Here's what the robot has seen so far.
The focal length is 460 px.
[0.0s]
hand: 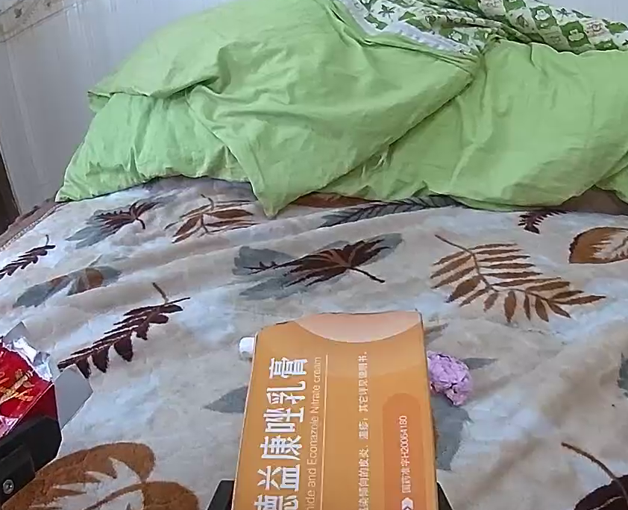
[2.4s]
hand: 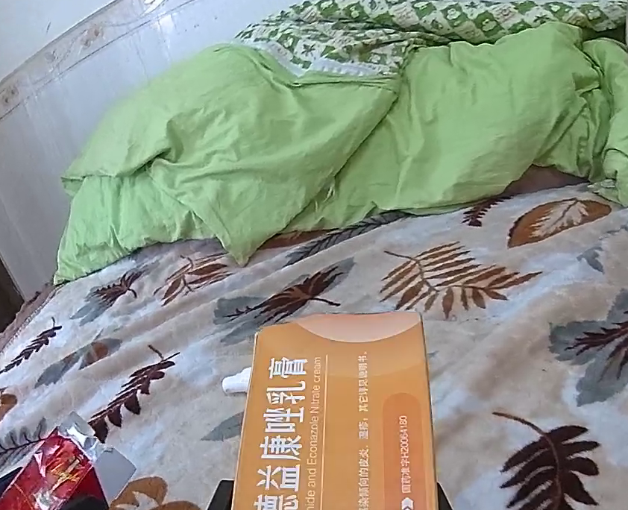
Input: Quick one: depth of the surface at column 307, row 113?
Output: 658 mm
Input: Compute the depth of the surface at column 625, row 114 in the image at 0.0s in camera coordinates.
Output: 489 mm
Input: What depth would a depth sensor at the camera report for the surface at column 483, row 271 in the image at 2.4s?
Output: 426 mm
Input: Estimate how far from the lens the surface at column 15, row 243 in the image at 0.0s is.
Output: 638 mm
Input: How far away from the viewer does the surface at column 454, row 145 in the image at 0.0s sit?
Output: 578 mm
